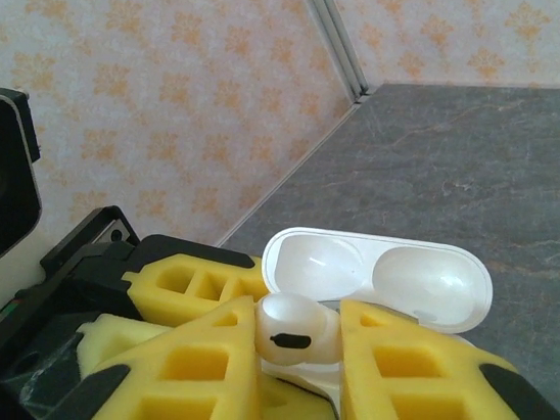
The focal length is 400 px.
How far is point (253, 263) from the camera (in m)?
0.130
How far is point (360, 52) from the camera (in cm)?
81.5
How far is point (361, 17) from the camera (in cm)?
75.0
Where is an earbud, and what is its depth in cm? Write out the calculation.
Pixel: (296, 330)
Edges: (298, 295), (298, 363)
Size in the image = 363 − 295 = 68 px
Actual size ≈ 1.4 cm
Distance from the camera = focal length × actual size ÷ size in the image = 400 × 1.4 ÷ 68 = 8.2 cm
